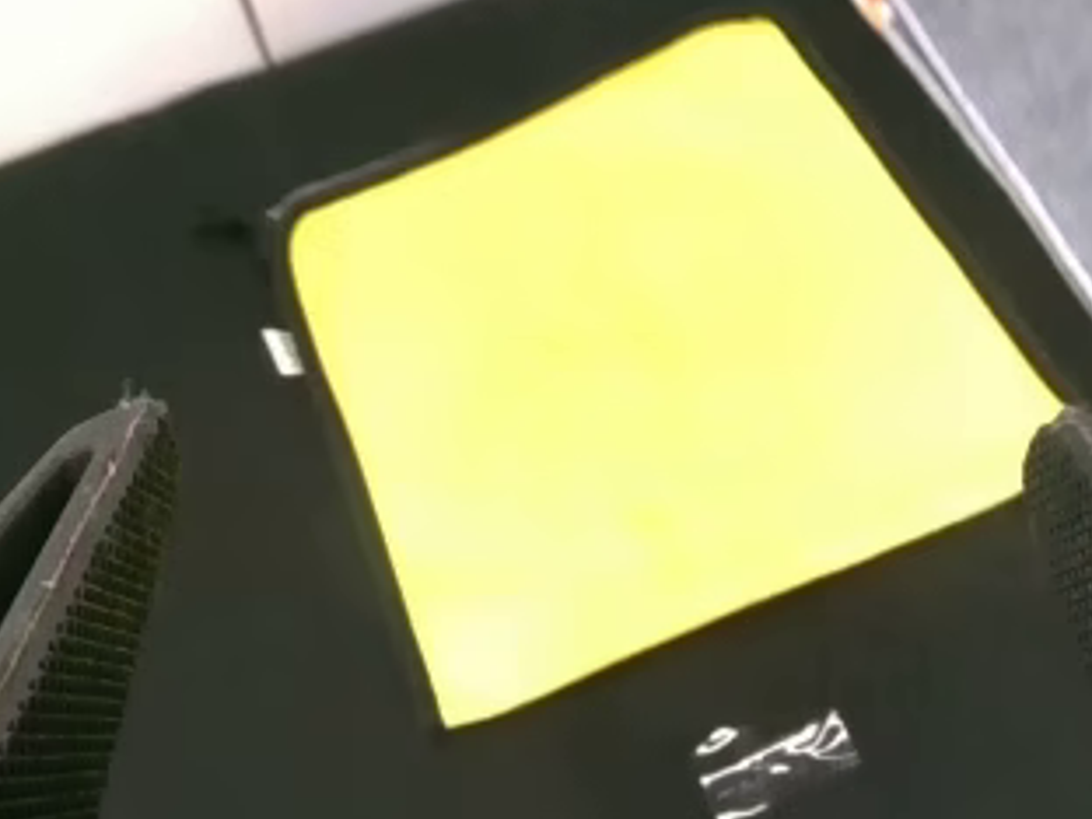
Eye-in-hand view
Prompt: How wide must the gripper open to fit around the yellow towel?
Response: 27.9cm

